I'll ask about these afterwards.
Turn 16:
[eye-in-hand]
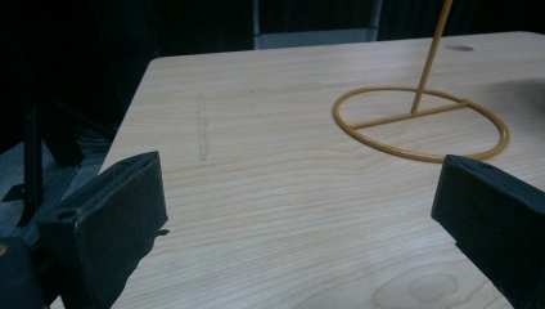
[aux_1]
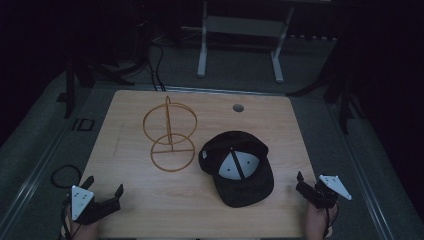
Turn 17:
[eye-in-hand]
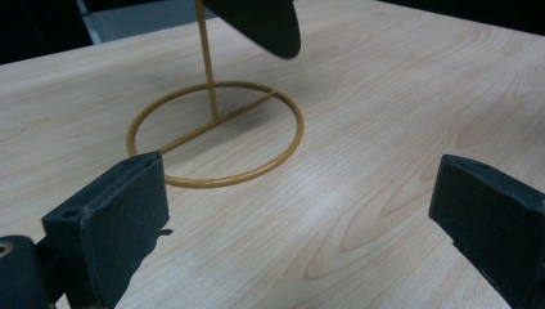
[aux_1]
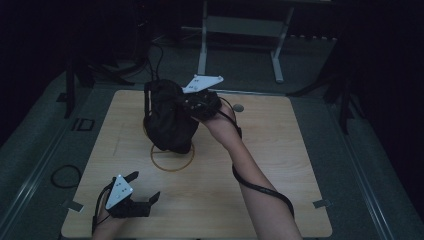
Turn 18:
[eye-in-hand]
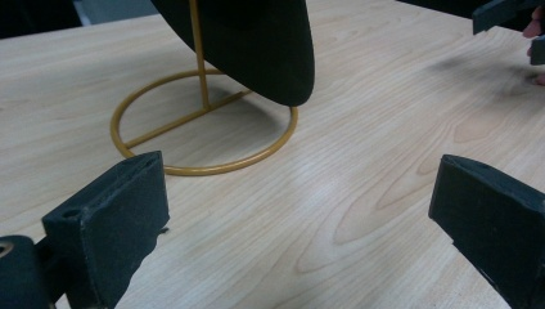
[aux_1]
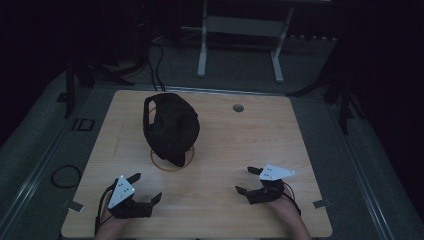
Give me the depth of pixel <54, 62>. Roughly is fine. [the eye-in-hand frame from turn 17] Approx. 385 millimetres.
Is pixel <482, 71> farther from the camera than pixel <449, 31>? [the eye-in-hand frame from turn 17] No.
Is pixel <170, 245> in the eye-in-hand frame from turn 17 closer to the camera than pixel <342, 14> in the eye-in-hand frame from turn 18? Yes.
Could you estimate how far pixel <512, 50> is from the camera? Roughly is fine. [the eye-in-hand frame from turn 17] Approx. 385 millimetres.
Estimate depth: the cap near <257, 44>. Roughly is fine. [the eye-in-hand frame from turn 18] Approx. 172 millimetres.
